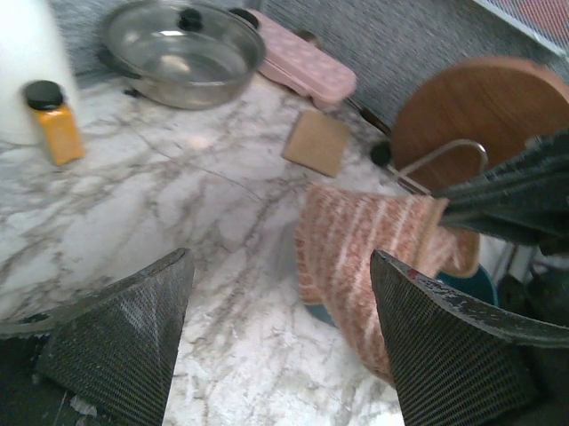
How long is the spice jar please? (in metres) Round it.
Approx. 0.11m
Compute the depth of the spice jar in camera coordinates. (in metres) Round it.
Approx. 0.42m
